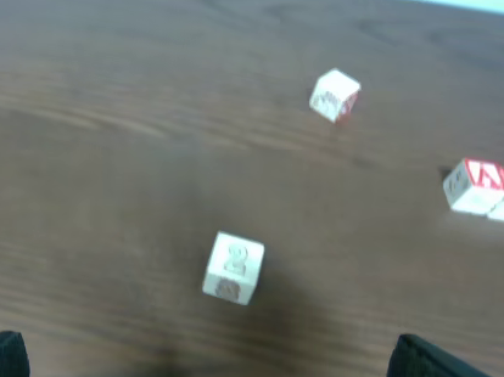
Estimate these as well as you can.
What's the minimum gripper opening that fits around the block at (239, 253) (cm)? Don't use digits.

Three centimetres

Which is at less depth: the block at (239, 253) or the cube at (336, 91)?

The block

